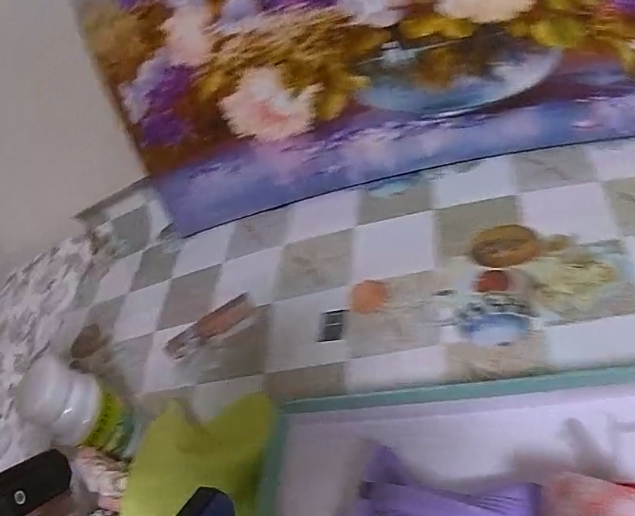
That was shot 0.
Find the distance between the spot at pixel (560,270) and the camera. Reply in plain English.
It's about 295 millimetres away.

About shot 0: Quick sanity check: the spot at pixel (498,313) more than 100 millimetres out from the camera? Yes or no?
Yes.

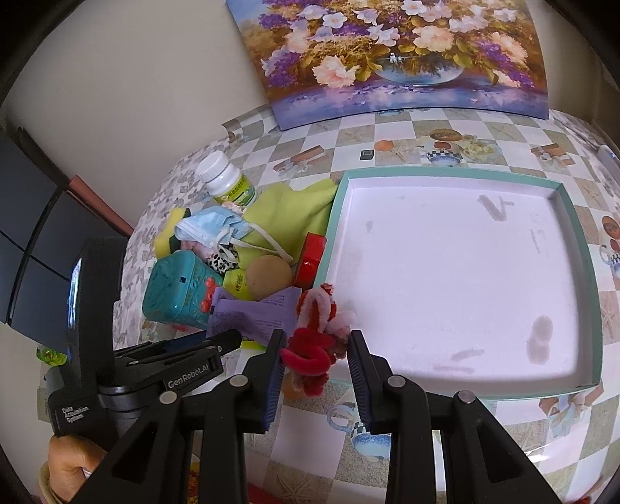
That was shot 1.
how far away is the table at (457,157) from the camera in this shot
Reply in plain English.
256 millimetres or so.

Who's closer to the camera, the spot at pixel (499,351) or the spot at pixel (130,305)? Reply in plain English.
It looks like the spot at pixel (499,351) is nearer.

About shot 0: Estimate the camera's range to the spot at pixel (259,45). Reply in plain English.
About 386 millimetres.

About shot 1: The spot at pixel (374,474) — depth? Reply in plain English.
Somewhere near 145 millimetres.

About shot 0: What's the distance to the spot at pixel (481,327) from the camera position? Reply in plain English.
I'd estimate 294 millimetres.

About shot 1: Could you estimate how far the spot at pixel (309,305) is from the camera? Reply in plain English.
That's 122 millimetres.

